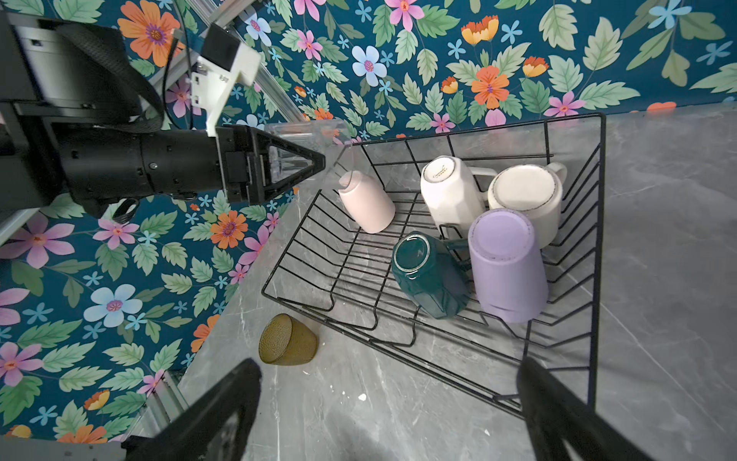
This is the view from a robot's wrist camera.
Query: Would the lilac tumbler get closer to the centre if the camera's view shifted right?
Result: Yes
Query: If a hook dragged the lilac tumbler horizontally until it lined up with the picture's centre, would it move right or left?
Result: Left
